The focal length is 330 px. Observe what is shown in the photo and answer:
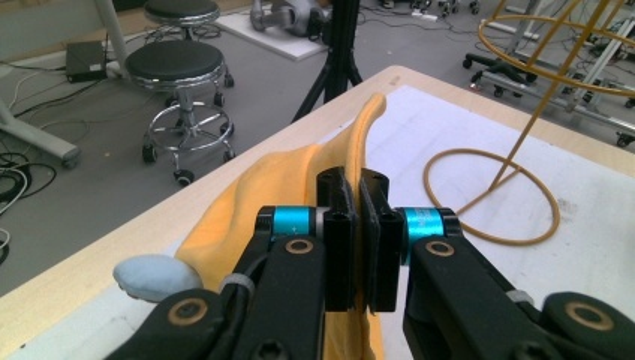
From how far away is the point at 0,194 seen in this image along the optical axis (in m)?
1.137

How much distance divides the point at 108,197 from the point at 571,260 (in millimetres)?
1312

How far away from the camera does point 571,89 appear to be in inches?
73.10

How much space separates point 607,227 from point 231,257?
42.4 centimetres

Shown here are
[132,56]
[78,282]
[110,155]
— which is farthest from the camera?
[110,155]

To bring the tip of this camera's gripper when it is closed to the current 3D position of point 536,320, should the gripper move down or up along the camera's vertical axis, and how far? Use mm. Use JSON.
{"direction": "down", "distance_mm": 17}

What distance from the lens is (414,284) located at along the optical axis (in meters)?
0.073

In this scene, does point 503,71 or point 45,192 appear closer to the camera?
point 45,192

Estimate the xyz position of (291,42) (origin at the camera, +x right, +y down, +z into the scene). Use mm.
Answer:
(-179, -930, 2203)

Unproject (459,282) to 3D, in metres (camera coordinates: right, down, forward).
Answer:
(0.026, 0.019, 0.060)

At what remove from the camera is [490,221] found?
0.367 m

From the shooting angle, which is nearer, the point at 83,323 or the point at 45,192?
the point at 83,323

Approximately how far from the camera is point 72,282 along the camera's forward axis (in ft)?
0.978

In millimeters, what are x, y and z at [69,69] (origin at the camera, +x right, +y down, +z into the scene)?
(-1332, -591, 1730)

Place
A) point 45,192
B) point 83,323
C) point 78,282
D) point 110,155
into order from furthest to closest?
point 110,155
point 45,192
point 78,282
point 83,323

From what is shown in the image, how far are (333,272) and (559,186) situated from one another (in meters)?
0.458

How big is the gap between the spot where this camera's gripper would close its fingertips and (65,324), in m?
0.273

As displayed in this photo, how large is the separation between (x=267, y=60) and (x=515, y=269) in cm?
198.2

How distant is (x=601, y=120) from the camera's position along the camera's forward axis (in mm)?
1636

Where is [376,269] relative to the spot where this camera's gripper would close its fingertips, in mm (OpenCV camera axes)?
(5, 15, -33)

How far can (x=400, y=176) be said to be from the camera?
41.1 cm

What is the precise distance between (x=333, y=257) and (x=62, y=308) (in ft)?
1.031

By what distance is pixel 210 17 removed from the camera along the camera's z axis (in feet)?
4.651

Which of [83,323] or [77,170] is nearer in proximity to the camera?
[83,323]

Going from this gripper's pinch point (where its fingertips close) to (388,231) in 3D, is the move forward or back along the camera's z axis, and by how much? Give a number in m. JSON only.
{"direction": "back", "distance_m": 0.035}

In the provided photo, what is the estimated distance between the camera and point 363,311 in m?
0.089

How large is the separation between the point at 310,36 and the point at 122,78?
122.3cm
